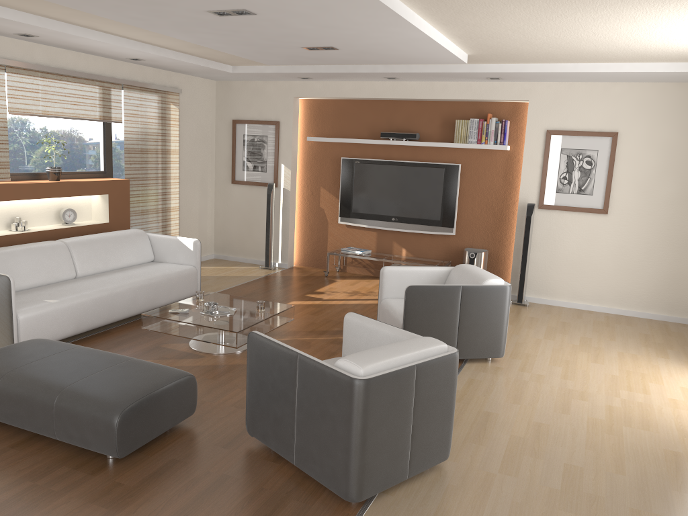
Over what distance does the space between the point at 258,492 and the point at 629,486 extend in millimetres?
1929

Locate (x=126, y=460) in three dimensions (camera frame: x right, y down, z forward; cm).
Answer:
(-114, 107, 314)

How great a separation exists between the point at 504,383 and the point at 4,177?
4.77 m

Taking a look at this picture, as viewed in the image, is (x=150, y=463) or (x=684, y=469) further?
(x=684, y=469)

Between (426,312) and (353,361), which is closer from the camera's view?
(353,361)

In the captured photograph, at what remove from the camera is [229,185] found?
27.7ft

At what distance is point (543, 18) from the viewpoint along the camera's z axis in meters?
3.98

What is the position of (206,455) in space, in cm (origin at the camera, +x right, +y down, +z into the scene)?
(-74, 107, 323)

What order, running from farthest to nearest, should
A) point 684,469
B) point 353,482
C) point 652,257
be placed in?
point 652,257, point 684,469, point 353,482

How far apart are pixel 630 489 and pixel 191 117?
6700 mm

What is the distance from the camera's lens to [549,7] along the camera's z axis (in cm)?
369

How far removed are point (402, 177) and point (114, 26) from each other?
12.5 ft

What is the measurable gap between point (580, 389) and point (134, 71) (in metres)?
5.75

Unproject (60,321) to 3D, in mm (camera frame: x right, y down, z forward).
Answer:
(-2234, 500, 4690)

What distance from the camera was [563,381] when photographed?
15.0ft

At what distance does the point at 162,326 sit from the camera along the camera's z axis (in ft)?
15.9

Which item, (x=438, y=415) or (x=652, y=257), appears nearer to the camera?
(x=438, y=415)

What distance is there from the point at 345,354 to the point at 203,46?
12.2 feet

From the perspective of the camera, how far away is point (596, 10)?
12.1 feet

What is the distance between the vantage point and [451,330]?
4736 mm

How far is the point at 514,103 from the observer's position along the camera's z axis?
23.0 feet

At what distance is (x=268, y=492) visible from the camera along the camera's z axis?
2915 millimetres

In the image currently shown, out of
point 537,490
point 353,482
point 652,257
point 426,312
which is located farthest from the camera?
point 652,257
